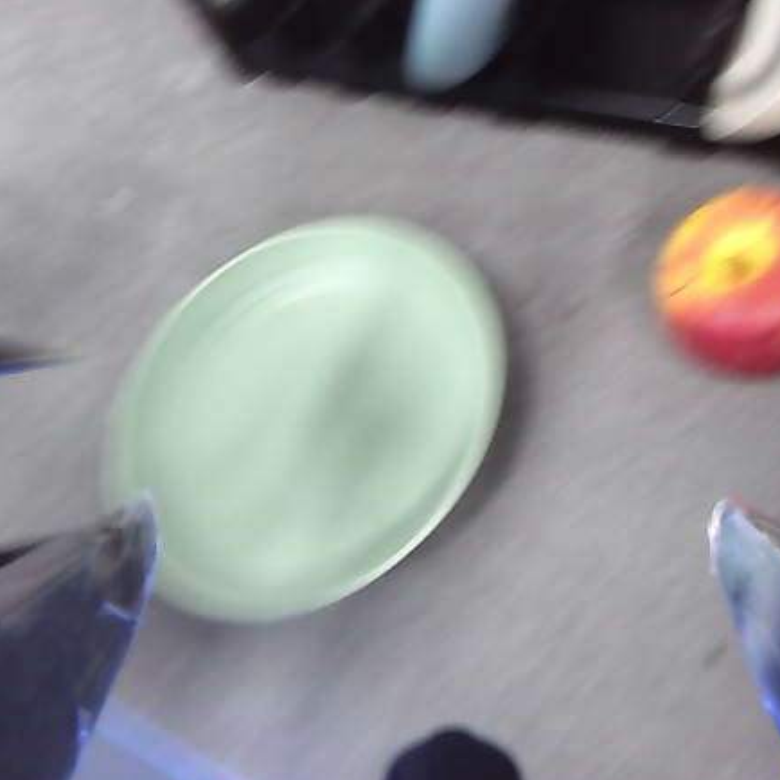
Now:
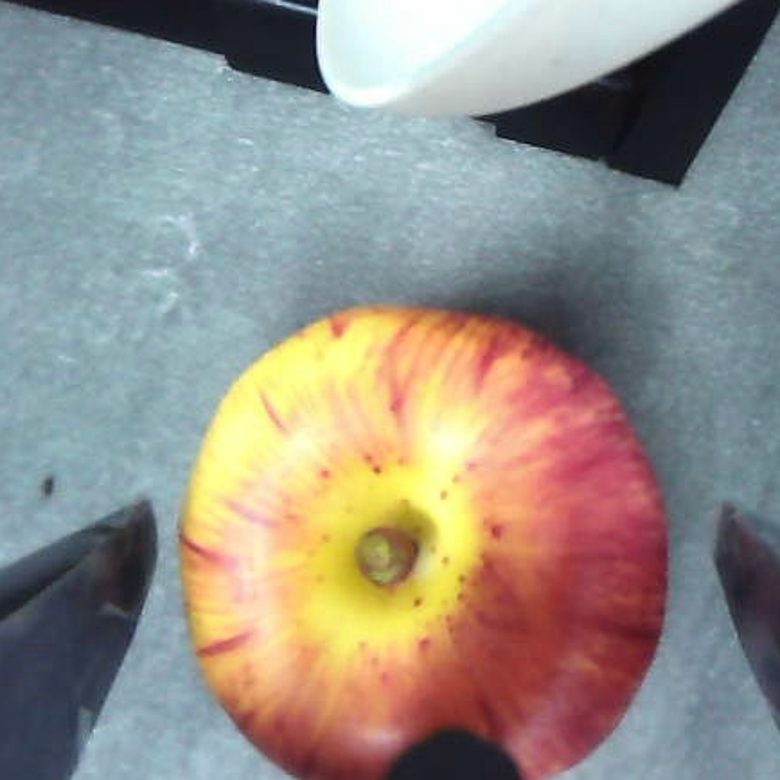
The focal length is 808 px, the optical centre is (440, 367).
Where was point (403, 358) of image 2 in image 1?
[743, 205]
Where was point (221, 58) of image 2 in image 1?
[650, 149]
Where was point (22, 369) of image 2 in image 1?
[561, 268]
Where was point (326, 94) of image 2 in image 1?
[697, 161]
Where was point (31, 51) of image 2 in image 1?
[567, 151]
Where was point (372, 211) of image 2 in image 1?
hidden
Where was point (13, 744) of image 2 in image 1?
on the gripper
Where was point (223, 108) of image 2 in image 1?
[650, 169]
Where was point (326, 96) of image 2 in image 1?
[697, 161]
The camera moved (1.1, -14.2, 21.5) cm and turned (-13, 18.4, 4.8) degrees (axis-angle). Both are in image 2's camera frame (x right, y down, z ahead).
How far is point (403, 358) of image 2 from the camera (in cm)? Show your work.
Match in image 1: (743, 205)
Lens distortion: small
Without the rotation = (743, 205) rotated by (13, -18.4, -4.8) degrees = (459, 3)
Parallax in y = 3 - 358 = -355 px
Pixels from centre = 3 - 367 = -364 px
Depth = (focal length * move down - pixels from centre * move ahead) / parallax = (808 * (-14.2) - (-364) * 21.5) / (-355) = (-11473.6 - (-7826)) / (-355) = -3647.6 / (-355) = 10.3 cm
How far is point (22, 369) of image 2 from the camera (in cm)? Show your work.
Match in image 1: (561, 268)
Lens distortion: small
Without the rotation = (561, 268) rotated by (13, -18.4, -4.8) degrees = (280, 71)
Parallax in y = 71 - 369 = -298 px
Pixels from centre = 71 - 367 = -296 px
Depth = (focal length * move down - pixels from centre * move ahead) / parallax = (808 * (-14.2) - (-296) * 21.5) / (-298) = (-11473.6 - (-6364)) / (-298) = -5109.6 / (-298) = 17.1 cm
